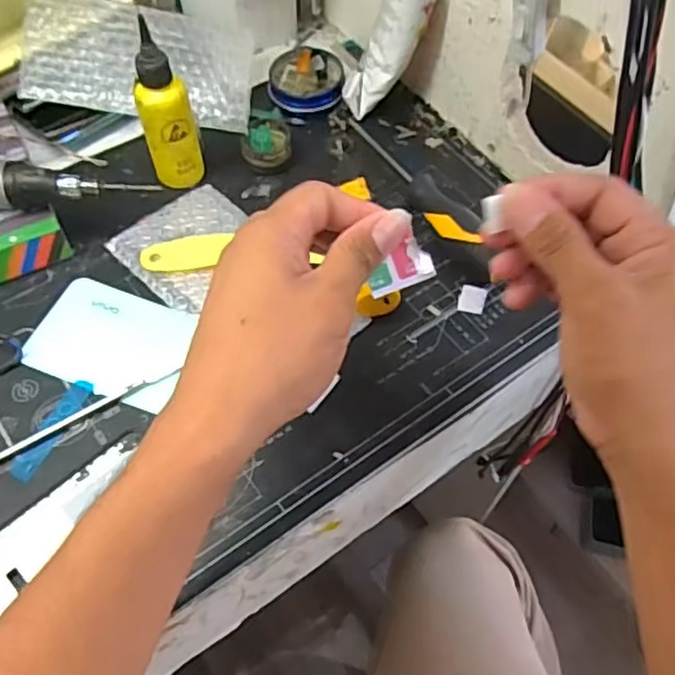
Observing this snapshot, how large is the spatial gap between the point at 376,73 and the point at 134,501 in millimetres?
396

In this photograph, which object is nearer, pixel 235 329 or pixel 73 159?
pixel 235 329

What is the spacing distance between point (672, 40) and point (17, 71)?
451 millimetres

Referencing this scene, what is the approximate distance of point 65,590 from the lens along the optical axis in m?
0.239

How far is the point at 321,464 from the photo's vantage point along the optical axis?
1.241ft

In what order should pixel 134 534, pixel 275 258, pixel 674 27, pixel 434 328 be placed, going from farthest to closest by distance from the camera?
pixel 434 328
pixel 674 27
pixel 275 258
pixel 134 534

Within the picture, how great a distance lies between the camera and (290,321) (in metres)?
0.265

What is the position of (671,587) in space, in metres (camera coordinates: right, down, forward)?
(0.156, 0.117, 0.284)

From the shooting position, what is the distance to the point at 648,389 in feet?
0.859

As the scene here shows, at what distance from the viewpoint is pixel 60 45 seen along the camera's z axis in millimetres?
502

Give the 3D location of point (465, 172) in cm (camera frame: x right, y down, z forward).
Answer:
(10.1, -12.9, 50.8)

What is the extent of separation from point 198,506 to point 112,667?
7.2 cm

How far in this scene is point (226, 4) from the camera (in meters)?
0.546

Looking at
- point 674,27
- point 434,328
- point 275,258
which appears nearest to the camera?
point 275,258

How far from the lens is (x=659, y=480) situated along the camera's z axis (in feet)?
0.911

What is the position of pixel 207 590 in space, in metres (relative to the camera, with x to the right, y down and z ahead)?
(-0.072, 0.140, 0.342)

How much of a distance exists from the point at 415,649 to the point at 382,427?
0.254 m

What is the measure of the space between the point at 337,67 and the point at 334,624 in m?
0.861

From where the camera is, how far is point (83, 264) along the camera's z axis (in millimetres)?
457

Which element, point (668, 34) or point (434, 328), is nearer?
point (668, 34)

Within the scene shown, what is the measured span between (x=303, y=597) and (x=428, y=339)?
796 mm

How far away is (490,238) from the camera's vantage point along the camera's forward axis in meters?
0.308

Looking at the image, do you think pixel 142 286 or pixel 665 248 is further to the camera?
pixel 142 286
